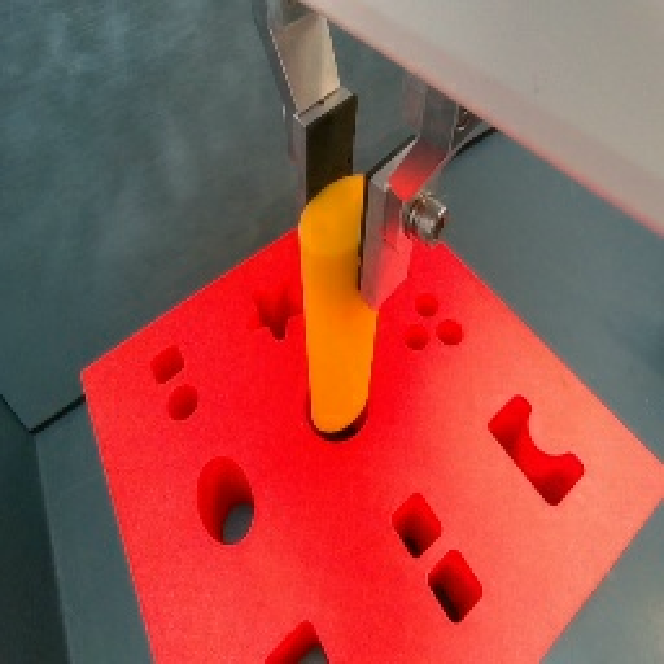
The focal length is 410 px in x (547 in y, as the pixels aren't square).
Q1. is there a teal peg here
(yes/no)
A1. no

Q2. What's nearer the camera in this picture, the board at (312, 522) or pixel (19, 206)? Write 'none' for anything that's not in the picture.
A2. the board at (312, 522)

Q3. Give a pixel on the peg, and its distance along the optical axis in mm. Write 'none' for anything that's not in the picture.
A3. (338, 315), 149 mm

